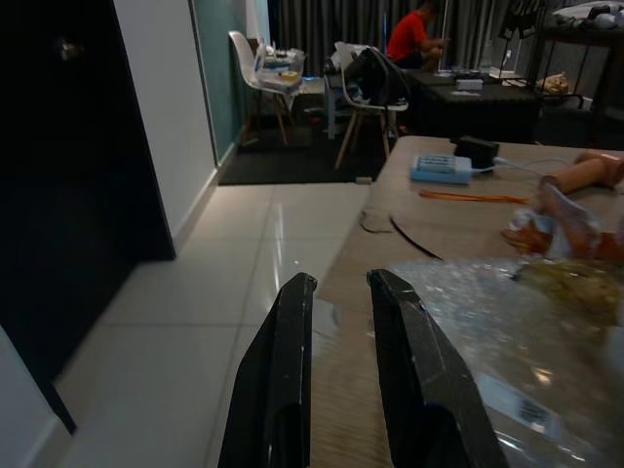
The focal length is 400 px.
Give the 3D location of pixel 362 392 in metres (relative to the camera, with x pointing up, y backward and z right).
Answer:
(-0.102, -0.254, 0.029)

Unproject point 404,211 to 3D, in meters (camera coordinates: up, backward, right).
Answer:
(0.025, -0.480, 0.106)

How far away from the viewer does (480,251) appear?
15.76 inches

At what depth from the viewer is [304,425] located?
0.067 m

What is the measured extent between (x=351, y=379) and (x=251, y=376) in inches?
8.05

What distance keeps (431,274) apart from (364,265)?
0.099 meters

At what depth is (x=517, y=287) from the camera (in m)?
0.267

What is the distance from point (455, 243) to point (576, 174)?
22.7 centimetres

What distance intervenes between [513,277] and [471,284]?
1.14 inches

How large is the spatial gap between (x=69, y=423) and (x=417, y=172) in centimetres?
100.8

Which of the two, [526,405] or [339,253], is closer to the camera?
[526,405]

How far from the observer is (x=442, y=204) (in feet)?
1.626

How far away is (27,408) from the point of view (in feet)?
2.794

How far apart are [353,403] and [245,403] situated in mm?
197

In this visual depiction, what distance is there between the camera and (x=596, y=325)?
0.805ft

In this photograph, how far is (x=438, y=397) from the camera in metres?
0.066

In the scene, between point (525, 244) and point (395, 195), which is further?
point (395, 195)

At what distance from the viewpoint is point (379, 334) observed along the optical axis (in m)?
0.097

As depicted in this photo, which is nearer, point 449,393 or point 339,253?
point 449,393

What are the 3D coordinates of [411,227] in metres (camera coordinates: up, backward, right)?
(0.005, -0.442, 0.106)

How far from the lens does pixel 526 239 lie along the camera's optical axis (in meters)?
0.347

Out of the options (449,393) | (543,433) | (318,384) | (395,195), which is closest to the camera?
(449,393)

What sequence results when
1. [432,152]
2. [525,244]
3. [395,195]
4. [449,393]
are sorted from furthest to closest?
[432,152] > [395,195] > [525,244] > [449,393]
